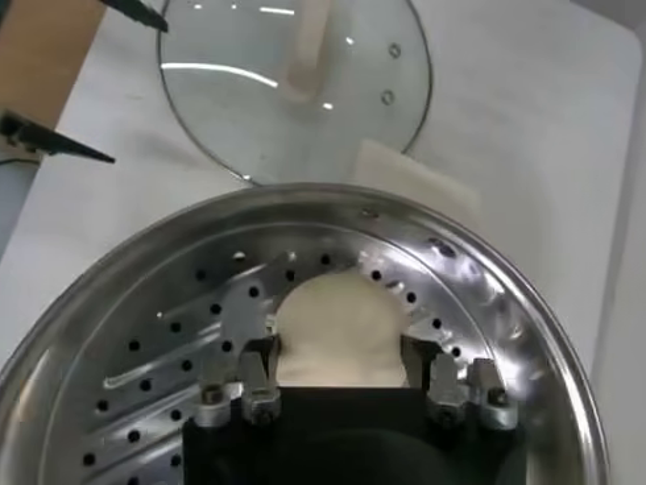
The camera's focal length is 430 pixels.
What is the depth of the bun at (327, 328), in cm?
22.7
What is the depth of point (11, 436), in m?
0.232
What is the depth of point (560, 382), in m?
0.217
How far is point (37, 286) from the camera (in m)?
0.369
